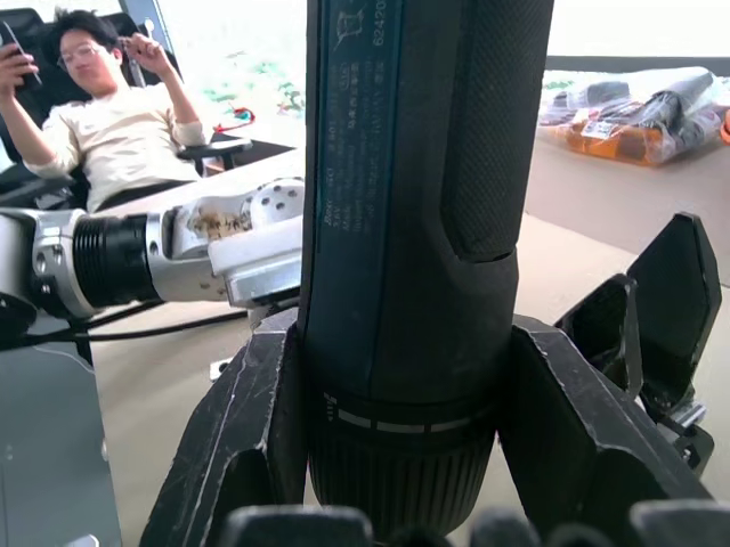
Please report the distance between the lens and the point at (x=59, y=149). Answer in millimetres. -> 1430mm or so.
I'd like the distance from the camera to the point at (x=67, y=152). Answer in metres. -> I'd say 1.457m.
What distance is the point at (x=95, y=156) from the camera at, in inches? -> That's 55.2in.
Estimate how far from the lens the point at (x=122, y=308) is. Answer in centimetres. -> 36.6cm, roughly.
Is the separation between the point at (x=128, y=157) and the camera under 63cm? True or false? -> false
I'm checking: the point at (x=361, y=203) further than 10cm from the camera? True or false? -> false
